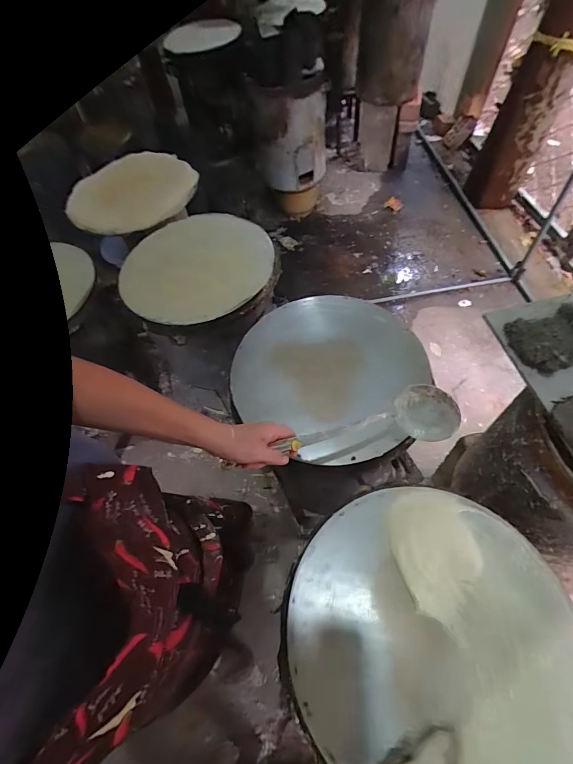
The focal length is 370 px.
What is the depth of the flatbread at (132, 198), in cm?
118.5
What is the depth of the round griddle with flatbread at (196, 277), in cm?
95.1
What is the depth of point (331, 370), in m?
0.732
